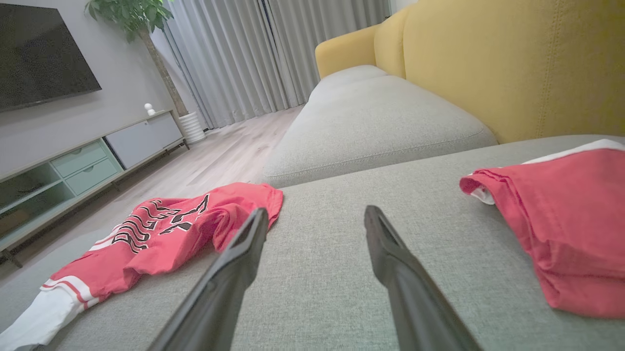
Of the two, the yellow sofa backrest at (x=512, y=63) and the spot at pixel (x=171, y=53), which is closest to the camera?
the yellow sofa backrest at (x=512, y=63)
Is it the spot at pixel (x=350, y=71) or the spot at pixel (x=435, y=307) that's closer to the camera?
the spot at pixel (x=435, y=307)
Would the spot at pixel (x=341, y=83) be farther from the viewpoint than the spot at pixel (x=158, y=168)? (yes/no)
no
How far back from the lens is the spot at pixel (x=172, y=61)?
11.1 ft
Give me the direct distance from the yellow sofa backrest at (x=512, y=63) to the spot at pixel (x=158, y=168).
9.4 ft
